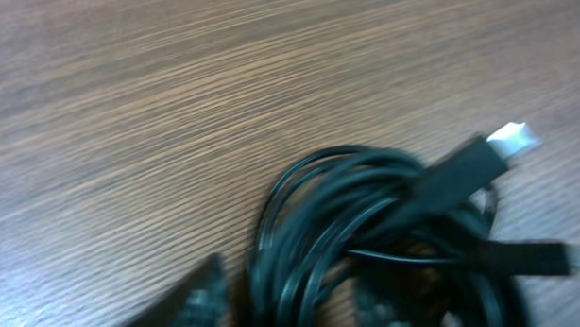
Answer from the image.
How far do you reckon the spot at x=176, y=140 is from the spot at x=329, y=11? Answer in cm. Somewhere around 11.0cm.
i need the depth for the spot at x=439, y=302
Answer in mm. I'd say 97mm.
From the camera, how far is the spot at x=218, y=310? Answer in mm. Close to 89mm.
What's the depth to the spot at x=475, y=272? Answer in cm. The depth is 8.0cm.
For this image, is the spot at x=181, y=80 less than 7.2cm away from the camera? no
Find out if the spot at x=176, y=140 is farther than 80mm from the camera yes
